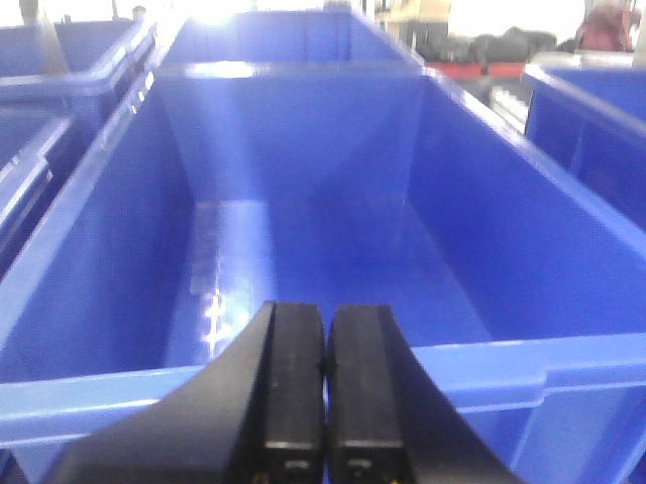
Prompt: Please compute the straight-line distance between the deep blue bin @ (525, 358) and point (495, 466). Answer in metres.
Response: about 0.164 m

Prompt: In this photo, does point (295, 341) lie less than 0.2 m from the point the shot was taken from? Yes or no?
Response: yes

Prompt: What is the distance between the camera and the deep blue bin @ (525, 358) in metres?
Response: about 0.213 m

